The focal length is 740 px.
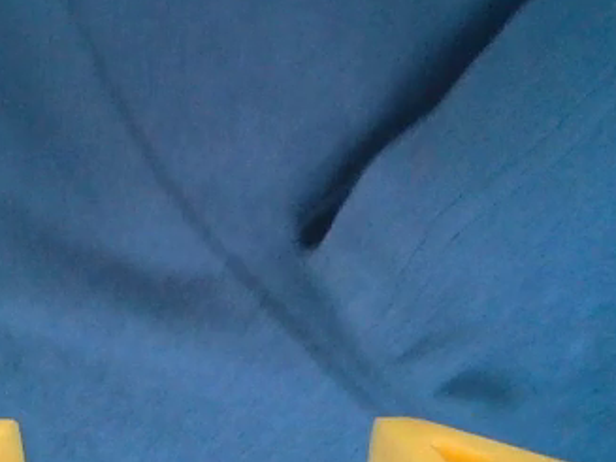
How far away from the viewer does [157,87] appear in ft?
0.389

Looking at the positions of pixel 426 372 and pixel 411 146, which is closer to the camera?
pixel 411 146

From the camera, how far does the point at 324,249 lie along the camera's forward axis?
0.461 feet

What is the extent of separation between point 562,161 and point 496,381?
50mm

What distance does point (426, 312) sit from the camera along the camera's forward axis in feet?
0.483

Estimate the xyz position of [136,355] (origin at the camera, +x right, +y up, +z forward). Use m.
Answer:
(-0.034, -0.025, 0.146)

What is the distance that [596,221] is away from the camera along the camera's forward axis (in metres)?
0.145

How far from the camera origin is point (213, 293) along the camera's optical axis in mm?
142

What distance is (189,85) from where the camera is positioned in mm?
120

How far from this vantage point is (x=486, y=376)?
0.160 metres

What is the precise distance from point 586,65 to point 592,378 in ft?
0.226

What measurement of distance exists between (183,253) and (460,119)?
54 millimetres

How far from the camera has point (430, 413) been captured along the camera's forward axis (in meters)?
0.163

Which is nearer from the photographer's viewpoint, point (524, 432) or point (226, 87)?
point (226, 87)

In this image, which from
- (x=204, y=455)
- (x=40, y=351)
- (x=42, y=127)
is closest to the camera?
(x=42, y=127)

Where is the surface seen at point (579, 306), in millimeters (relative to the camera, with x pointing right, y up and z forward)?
(52, -14, 155)

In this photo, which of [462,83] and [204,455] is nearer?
[462,83]

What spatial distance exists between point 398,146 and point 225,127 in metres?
0.030

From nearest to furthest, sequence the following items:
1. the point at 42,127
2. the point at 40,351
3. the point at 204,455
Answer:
the point at 42,127 → the point at 40,351 → the point at 204,455

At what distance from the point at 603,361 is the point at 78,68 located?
0.120 m

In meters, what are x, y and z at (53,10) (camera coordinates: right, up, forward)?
(-0.039, 0.034, 0.108)

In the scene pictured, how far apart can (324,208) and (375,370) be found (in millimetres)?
40

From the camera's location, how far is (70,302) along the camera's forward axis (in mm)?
136
